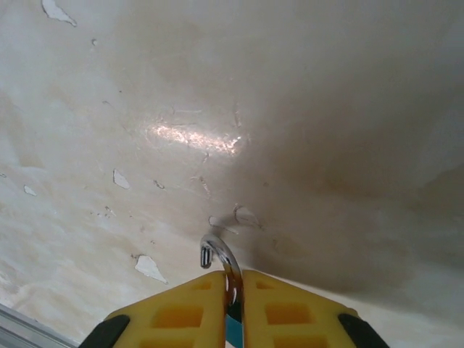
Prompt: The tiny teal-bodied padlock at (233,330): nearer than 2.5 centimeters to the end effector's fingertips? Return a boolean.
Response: True

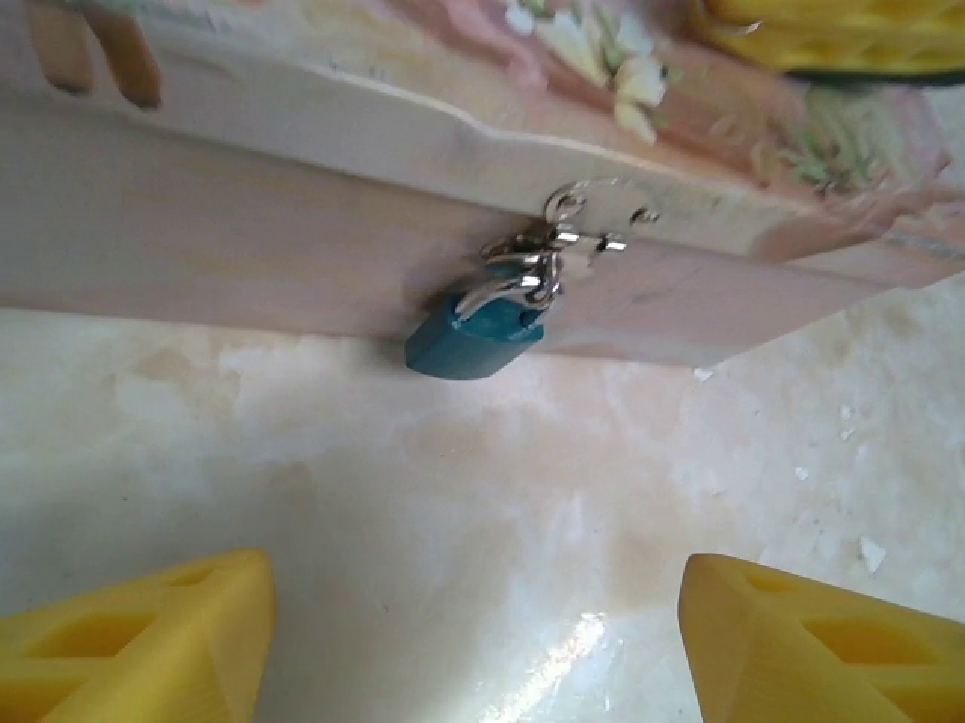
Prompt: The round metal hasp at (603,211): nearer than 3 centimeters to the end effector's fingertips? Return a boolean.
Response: False

